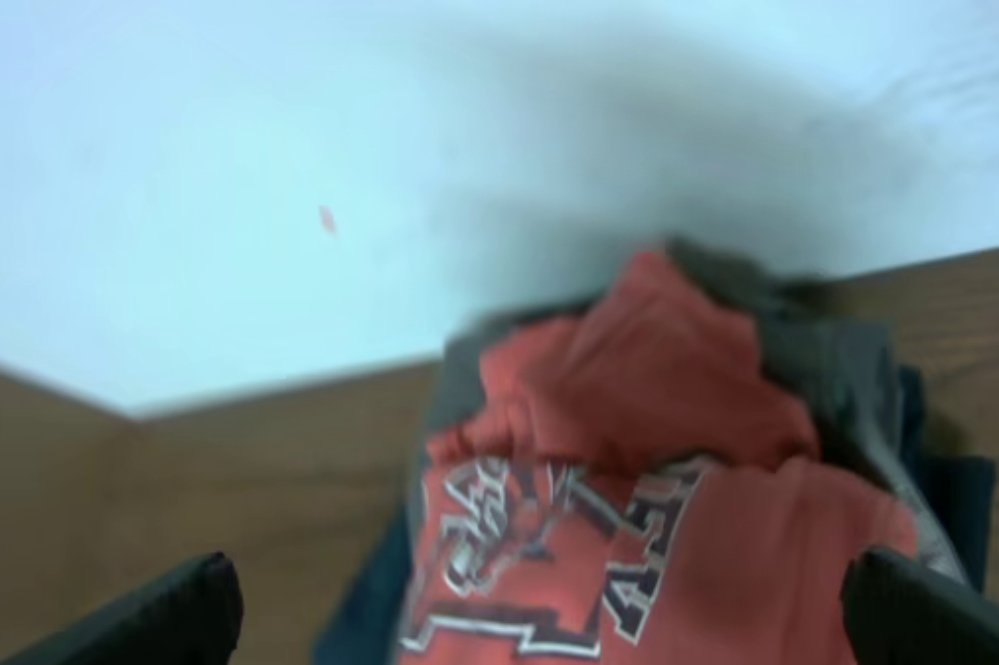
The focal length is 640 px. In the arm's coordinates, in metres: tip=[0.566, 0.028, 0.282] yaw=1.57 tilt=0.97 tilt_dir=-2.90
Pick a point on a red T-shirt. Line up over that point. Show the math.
Red T-shirt: at (668, 492)
Going straight down, the gripper lands at: (667, 635)
Offset right in the picture ~ 0.002 m
Offset up in the picture ~ 0.047 m
Picture right, in the arm's axes = (cos(yaw), sin(yaw)) = (cos(1.57), sin(1.57)) = (0.001, 1.000)
Picture up, in the arm's axes = (-sin(yaw), cos(yaw)) = (-1.000, 0.001)
Move = offset right * picture right + offset up * picture up = 0.002 * (0.001, 1.000) + 0.047 * (-1.000, 0.001) = (-0.047, 0.002) m
Target = tip + move = (0.566, 0.028) + (-0.047, 0.002) = (0.519, 0.030) m
Length of the move = sqrt((-0.047)**2 + 0.002**2) = 0.047 m
Already lined up (within 0.02 m)? 0.047 >= 0.02, so no
